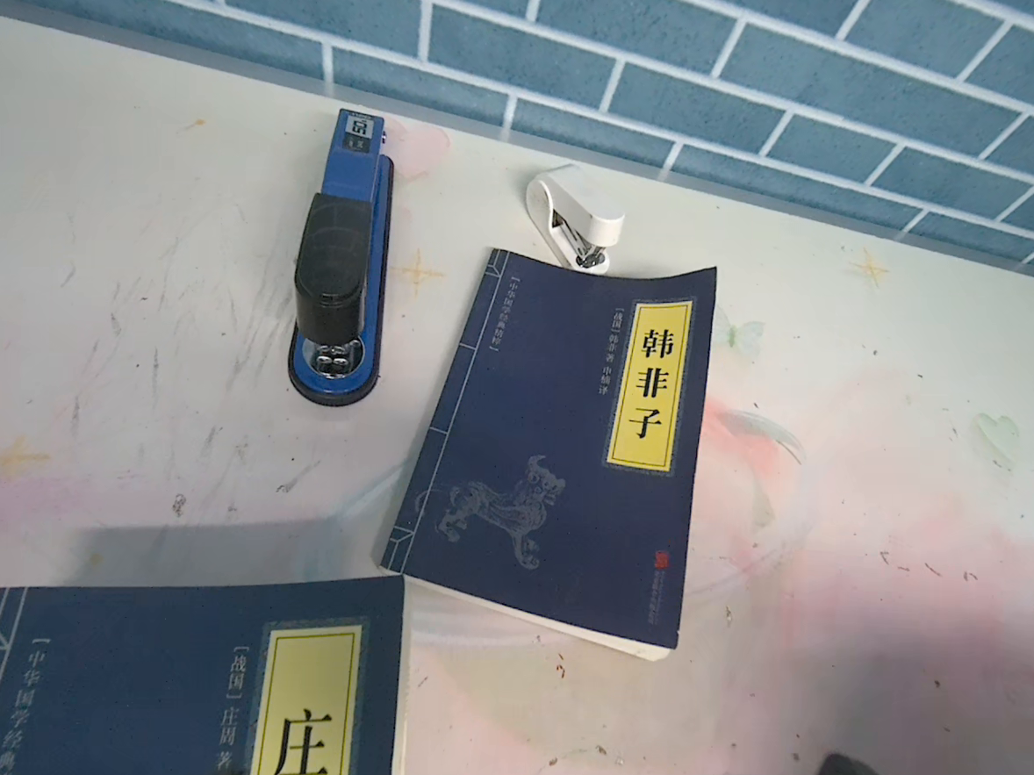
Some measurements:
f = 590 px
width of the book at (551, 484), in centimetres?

approx. 12.8cm

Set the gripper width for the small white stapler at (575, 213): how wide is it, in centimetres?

approx. 4.1cm

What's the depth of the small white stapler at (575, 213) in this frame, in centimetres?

approx. 32.6cm

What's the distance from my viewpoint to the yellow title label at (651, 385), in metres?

approx. 0.297m

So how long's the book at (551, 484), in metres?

approx. 0.179m

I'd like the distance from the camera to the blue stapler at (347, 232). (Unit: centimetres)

approx. 25.2cm

